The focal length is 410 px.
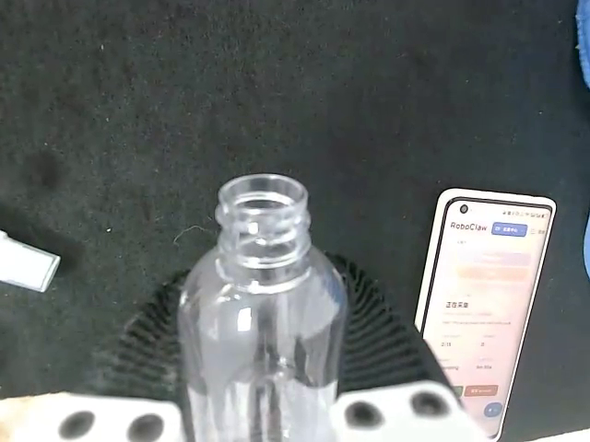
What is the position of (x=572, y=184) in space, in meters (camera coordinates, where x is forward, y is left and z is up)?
(0.252, -0.163, 0.022)

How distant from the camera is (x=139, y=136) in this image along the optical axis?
0.639 feet

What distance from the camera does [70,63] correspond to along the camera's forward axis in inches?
7.24

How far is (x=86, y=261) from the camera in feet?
0.652

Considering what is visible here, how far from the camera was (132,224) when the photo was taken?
0.200m

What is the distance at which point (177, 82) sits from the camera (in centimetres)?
19.5

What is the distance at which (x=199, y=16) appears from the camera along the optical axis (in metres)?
0.192

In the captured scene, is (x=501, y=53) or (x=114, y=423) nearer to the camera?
(x=114, y=423)

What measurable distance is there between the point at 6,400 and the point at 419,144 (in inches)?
9.68

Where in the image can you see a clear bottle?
[263,268]

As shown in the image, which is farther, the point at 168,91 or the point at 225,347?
the point at 168,91

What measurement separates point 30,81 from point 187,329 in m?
0.149

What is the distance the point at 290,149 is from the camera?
21.1cm

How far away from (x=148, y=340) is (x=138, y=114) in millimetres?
129

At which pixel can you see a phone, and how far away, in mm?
(489, 313), 256 mm

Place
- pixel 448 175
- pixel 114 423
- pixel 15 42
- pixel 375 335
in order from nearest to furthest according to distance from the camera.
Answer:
pixel 114 423 → pixel 375 335 → pixel 15 42 → pixel 448 175

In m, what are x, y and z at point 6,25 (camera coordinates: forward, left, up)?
(0.177, 0.127, 0.085)

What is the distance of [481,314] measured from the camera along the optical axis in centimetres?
25.5
